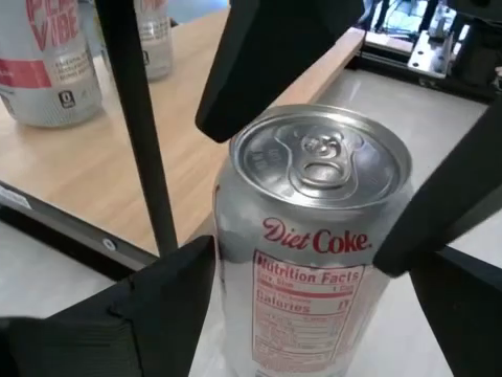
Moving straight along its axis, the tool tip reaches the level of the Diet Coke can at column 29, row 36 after 4.0 in.
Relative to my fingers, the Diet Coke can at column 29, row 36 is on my left.
